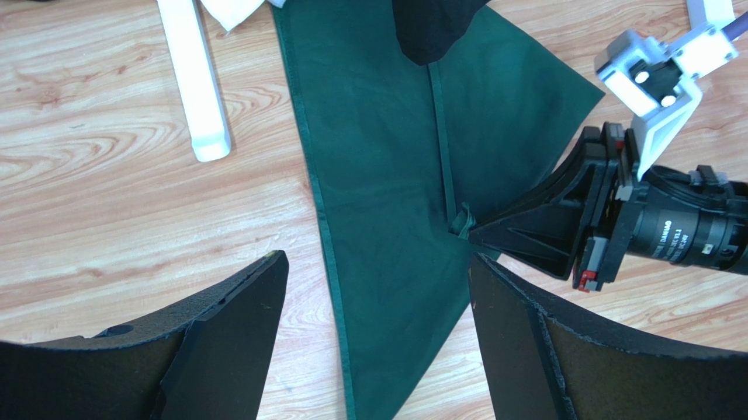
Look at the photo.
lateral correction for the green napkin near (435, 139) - Right.
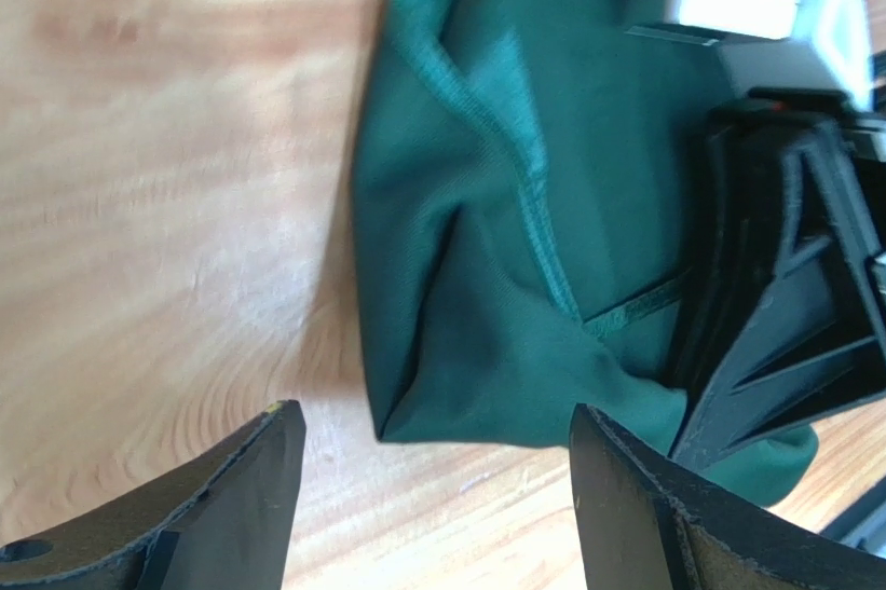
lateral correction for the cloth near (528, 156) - Right.
